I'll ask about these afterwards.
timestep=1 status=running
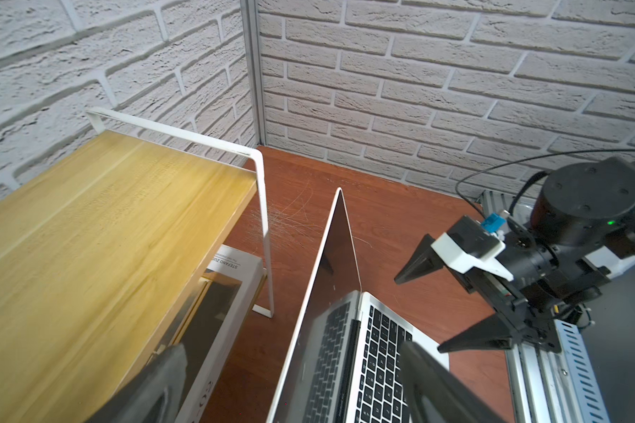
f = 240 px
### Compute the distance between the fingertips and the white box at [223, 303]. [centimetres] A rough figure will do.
23 centimeters

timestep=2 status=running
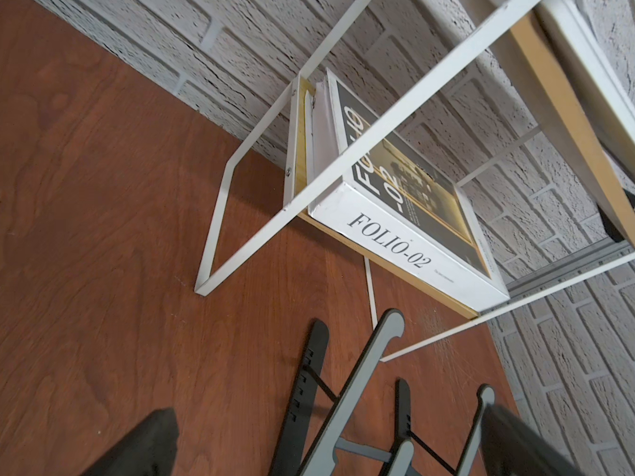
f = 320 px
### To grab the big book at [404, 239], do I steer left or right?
Right

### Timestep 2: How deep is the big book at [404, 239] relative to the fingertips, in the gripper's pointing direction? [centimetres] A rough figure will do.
18 centimeters

